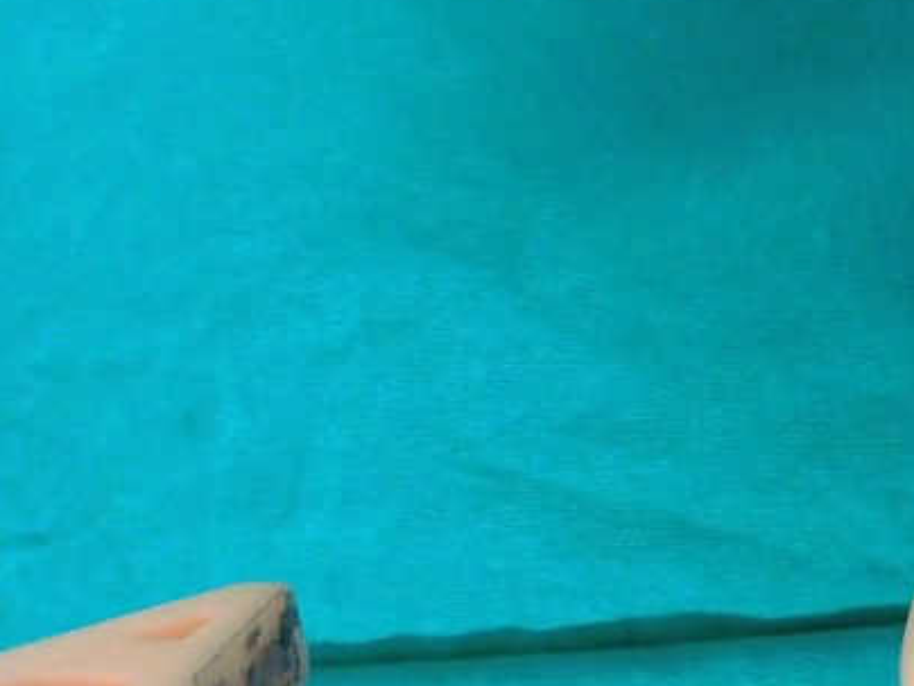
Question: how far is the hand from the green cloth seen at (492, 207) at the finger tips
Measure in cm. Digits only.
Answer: 8.3

